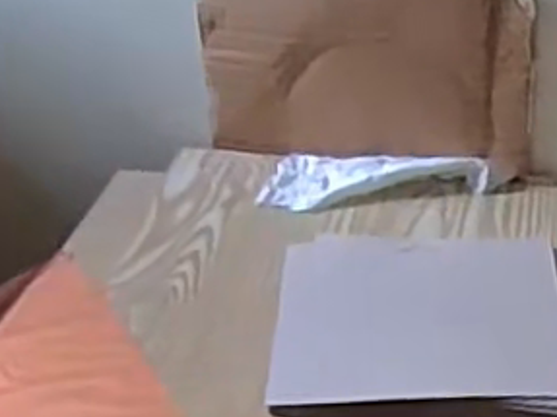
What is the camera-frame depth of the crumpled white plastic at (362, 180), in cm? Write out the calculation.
Edges: (265, 184), (496, 184)
Physical size across the view ≈ 18.8 cm
Apparent size = 496 − 265 = 231 px
Focal length ≈ 1090 px
Depth = focal length × physical size ÷ apparent size = 1090 × 18.8 ÷ 231 = 88.7 cm
